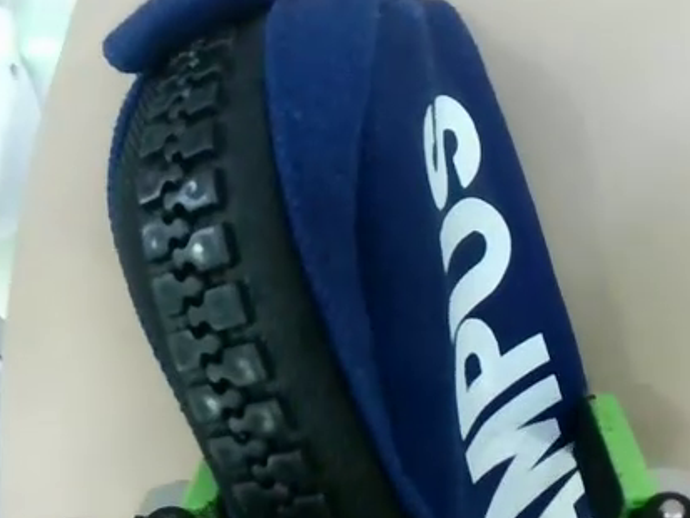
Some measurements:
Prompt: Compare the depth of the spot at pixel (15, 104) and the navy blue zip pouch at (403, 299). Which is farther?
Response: spot at pixel (15, 104)

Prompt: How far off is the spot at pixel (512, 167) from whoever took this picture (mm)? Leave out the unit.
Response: 127

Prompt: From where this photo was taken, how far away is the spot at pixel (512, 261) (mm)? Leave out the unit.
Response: 128

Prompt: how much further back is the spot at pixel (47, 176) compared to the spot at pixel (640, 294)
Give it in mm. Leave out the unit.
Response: 49

